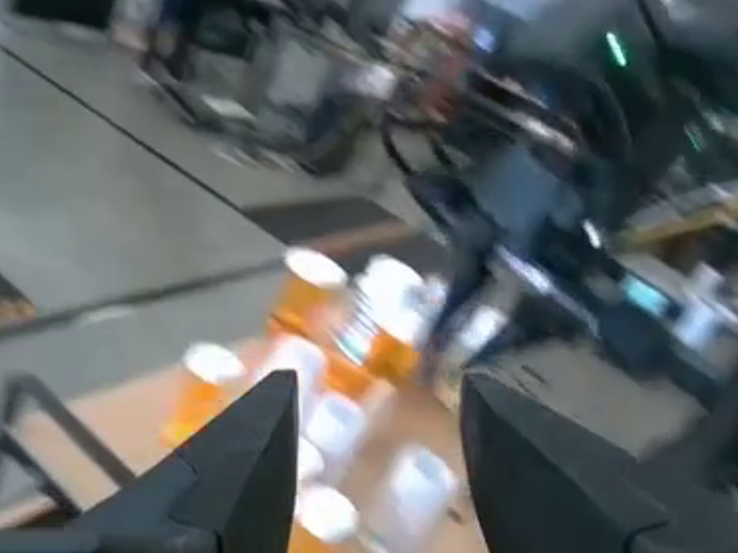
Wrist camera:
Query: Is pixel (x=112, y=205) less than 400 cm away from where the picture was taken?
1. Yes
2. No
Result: 1. Yes
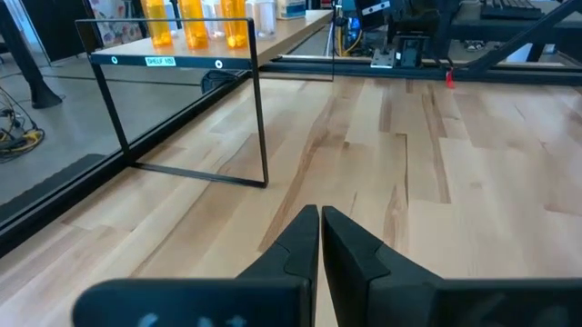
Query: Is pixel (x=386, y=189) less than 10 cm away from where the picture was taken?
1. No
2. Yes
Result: 1. No
